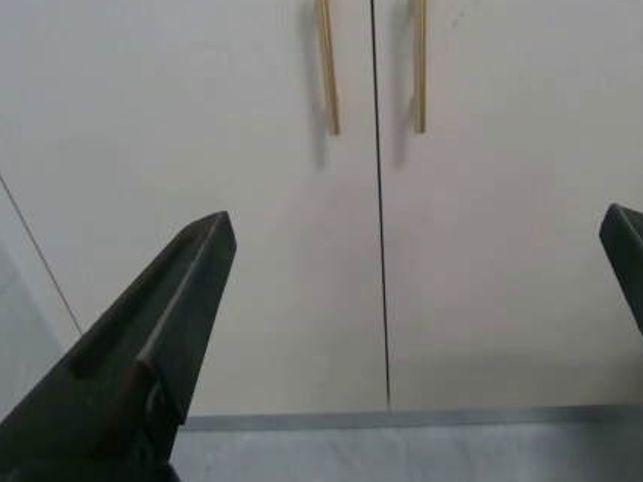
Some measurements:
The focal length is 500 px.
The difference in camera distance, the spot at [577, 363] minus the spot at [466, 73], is 8 inches.
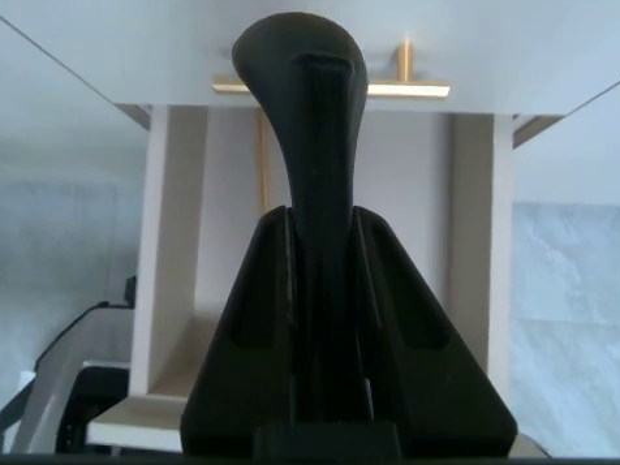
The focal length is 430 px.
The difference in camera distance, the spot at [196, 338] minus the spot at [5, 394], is -16 inches.
